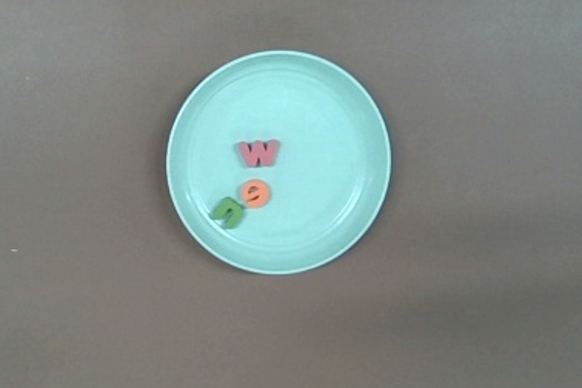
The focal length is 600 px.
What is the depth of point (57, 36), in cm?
53.3
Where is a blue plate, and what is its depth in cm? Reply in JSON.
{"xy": [327, 177], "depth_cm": 55.0}
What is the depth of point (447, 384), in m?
0.59
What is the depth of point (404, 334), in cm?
58.5
